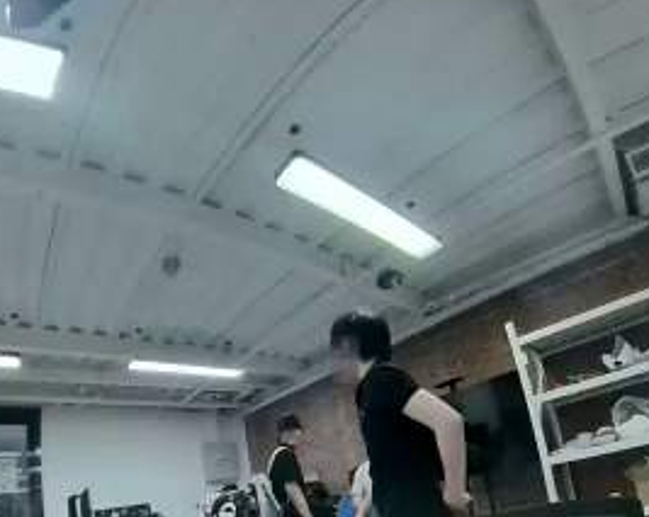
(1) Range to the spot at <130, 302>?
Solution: Roughly 3.36 m
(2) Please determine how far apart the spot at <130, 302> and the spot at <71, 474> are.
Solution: Roughly 3.03 m
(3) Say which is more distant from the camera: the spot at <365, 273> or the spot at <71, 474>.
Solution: The spot at <71, 474>
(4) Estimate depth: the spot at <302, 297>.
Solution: Roughly 3.82 m
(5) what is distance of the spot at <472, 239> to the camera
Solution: Roughly 3.36 m
